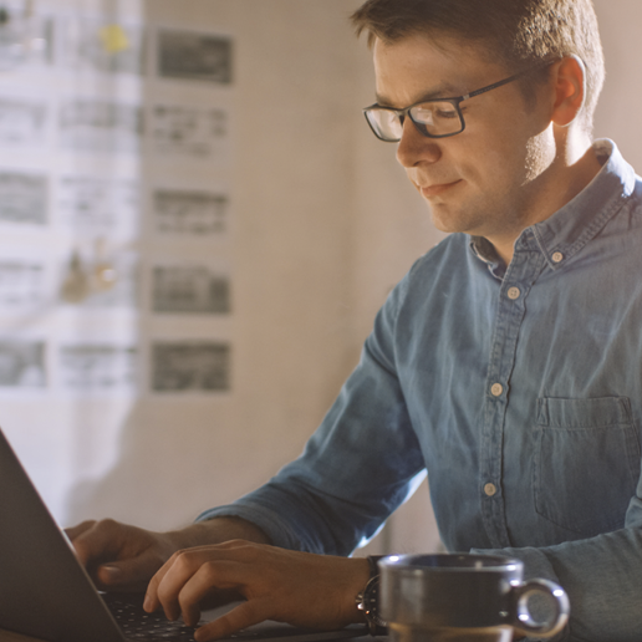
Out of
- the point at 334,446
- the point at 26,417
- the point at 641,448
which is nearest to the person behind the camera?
the point at 641,448

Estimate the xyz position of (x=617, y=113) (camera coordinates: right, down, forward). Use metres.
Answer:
(0.73, -0.51, 2.62)

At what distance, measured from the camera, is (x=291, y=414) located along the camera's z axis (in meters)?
3.67

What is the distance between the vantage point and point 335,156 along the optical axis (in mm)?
3777

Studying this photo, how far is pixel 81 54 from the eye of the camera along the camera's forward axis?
133 inches

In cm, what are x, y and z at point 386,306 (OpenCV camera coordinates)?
(9, -2, 141)

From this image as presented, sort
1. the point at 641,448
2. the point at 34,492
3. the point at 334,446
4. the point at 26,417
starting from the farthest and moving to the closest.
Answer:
the point at 26,417 → the point at 334,446 → the point at 641,448 → the point at 34,492

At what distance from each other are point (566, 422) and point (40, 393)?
2.43m

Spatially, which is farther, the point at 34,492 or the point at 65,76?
the point at 65,76

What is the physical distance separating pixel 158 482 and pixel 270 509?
231 centimetres

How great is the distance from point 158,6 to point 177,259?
33.0 inches

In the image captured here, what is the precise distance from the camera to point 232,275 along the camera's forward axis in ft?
11.7

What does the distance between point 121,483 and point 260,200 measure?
3.47ft

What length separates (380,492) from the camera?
132 centimetres

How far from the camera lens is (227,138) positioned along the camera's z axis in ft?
11.7

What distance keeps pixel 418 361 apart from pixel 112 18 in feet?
8.11

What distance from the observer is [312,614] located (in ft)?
2.65

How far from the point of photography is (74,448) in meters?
3.31

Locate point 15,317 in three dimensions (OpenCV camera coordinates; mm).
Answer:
(-947, -10, 3257)

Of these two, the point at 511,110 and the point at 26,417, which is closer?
the point at 511,110

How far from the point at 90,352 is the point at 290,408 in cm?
73

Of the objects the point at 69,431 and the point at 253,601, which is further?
the point at 69,431

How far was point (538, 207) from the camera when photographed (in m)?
1.25
